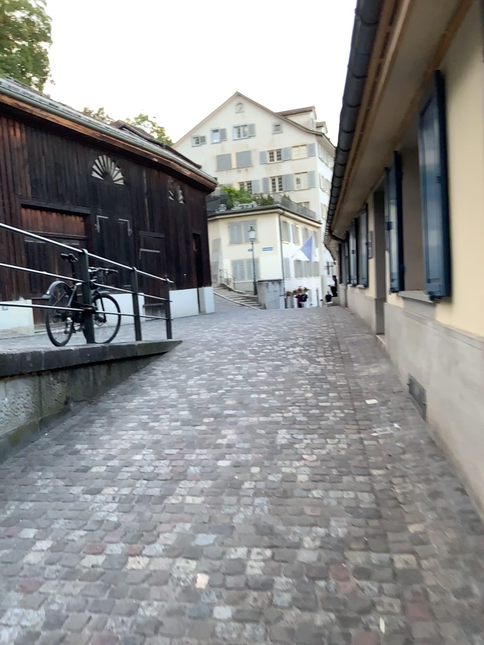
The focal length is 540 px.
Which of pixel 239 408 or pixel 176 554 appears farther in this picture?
pixel 239 408

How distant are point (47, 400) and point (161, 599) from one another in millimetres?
2643

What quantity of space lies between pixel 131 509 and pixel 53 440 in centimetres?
142

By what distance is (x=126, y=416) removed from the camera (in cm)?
462

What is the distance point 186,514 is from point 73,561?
0.62 meters

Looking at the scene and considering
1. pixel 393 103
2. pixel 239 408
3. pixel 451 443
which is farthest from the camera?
pixel 239 408

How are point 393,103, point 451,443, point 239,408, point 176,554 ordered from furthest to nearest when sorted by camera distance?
point 239,408 > point 393,103 > point 451,443 > point 176,554

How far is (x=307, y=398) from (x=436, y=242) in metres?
2.27

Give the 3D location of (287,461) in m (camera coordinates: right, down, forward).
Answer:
(0.30, 0.94, 3.49)

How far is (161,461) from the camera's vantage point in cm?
360

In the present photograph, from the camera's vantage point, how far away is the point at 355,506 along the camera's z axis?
2850mm

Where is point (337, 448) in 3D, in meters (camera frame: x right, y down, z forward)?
(0.66, 0.90, 3.64)

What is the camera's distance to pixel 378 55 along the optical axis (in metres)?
3.15

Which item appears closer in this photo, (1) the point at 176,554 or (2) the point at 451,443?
(1) the point at 176,554

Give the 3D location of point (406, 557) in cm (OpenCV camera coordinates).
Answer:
(72, 106, 236)

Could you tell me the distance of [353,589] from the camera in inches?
85.4

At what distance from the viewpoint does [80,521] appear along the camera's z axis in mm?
2855

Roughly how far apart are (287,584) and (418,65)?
2897 millimetres

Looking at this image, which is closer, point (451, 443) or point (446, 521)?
point (446, 521)

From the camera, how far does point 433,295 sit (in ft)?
10.4

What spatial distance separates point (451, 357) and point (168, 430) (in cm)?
219

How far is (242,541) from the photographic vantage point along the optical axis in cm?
257

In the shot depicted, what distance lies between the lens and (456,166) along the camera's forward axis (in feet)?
9.02
